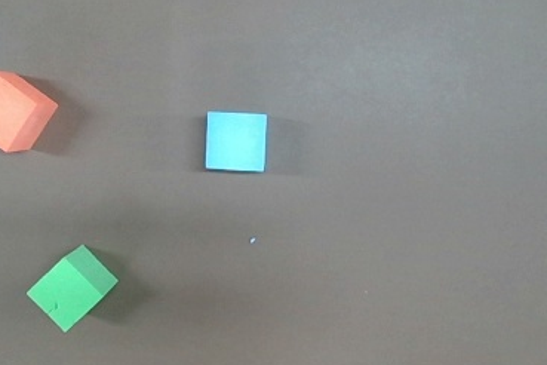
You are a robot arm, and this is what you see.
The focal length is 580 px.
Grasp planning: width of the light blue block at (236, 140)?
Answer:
2.4 inches
